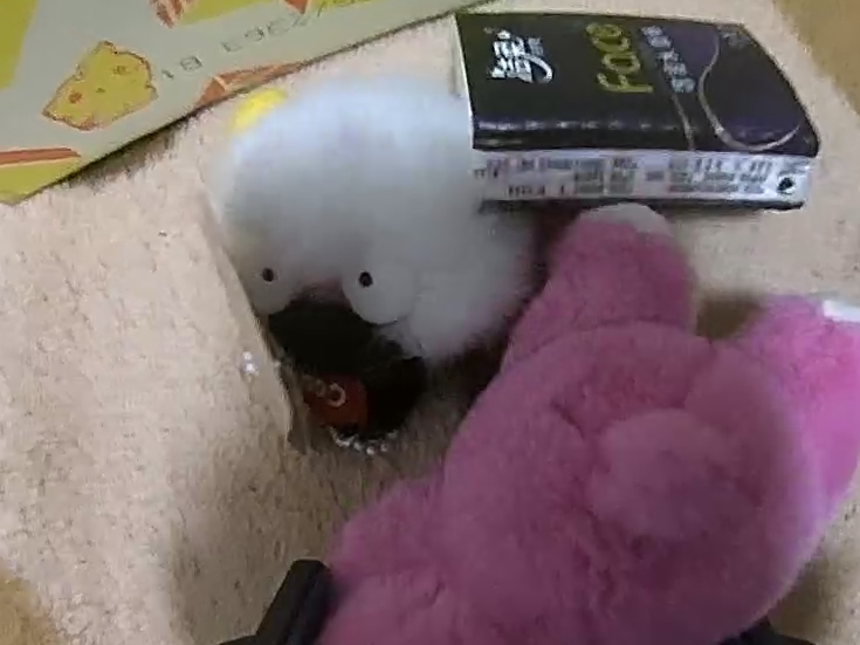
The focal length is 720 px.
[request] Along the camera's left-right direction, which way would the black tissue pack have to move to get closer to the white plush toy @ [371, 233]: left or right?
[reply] Left.
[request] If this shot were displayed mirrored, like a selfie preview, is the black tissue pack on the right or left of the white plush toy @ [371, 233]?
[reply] Left.
